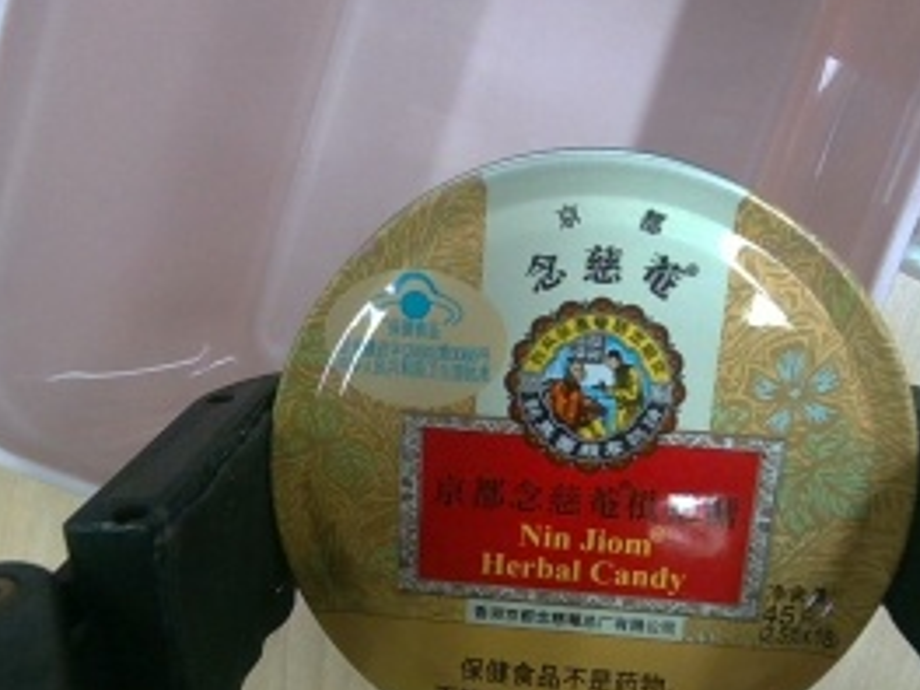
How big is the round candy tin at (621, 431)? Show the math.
True size: about 6.8 cm
Edges: (372, 681), (812, 240)
Size in pixels = sqrt((812 - 372)^2 + (681 - 240)^2) = 623 px
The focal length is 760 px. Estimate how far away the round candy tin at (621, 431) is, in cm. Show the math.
Depth = focal length * true size / size in pixels = 760 * 6.8 / 623 = 8.3 cm
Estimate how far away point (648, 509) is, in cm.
8.1
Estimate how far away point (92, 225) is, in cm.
16.3
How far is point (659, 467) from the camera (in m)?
0.080
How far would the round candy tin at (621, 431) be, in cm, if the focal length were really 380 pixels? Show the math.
Depth = focal length * true size / size in pixels = 380 * 6.8 / 623 = 4.1 cm
